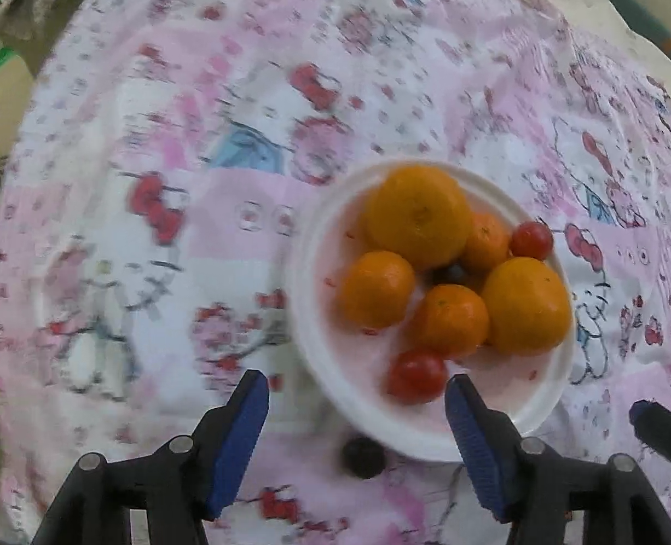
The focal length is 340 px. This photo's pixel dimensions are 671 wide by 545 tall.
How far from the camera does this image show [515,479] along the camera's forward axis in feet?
0.192

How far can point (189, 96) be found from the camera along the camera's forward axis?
214mm

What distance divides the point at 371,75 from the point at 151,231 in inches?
8.42

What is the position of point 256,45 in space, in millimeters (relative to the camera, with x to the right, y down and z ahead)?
(-78, -217, 263)

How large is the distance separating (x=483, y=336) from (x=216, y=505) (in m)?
0.157

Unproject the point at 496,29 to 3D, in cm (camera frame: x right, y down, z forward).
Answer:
(20.0, -32.0, 31.5)

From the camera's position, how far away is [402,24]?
0.970 ft

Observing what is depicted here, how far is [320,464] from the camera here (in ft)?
0.524

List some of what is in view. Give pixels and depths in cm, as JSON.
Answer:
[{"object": "dark berry", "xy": [449, 273], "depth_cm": 20.1}, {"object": "white plate", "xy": [337, 357], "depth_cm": 17.0}, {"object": "dark grape", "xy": [363, 456], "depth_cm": 15.2}]

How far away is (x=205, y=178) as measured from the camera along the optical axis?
19.6 cm

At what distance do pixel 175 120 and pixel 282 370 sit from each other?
0.596 feet

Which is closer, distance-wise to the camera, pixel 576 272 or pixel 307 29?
pixel 576 272

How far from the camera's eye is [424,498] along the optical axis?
0.160 metres

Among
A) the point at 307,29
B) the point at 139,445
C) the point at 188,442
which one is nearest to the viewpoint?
the point at 188,442

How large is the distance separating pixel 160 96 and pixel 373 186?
17.6 cm

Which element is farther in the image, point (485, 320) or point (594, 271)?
point (594, 271)

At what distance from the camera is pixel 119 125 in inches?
7.29

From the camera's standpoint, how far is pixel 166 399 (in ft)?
0.482
